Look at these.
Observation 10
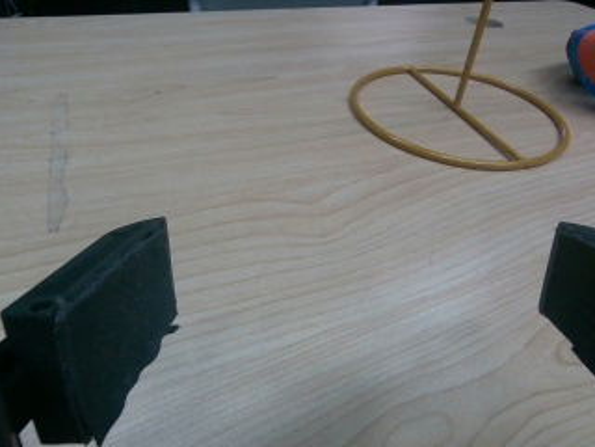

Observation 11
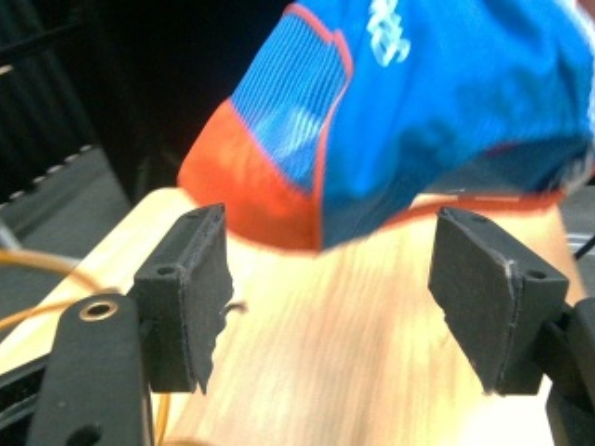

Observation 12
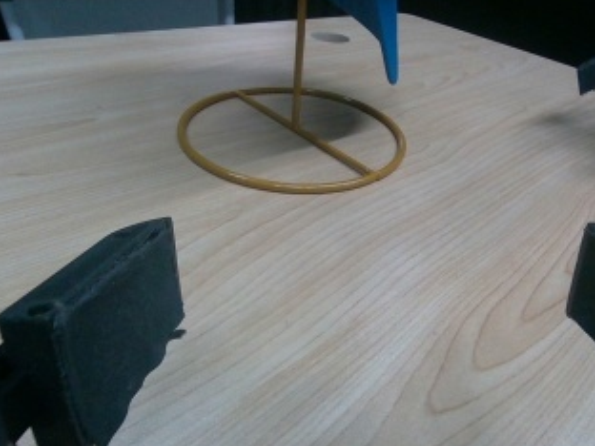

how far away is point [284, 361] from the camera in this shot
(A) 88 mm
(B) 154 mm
(B) 154 mm
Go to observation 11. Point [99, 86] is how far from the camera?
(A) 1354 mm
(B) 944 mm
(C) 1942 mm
(A) 1354 mm
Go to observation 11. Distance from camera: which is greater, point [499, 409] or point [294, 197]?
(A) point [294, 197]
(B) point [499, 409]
(B) point [499, 409]
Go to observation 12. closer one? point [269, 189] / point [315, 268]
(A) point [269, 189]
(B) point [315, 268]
(B) point [315, 268]
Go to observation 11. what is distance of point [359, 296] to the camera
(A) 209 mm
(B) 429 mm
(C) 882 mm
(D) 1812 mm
(B) 429 mm
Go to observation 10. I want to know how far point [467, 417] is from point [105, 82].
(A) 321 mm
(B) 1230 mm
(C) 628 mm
(A) 321 mm
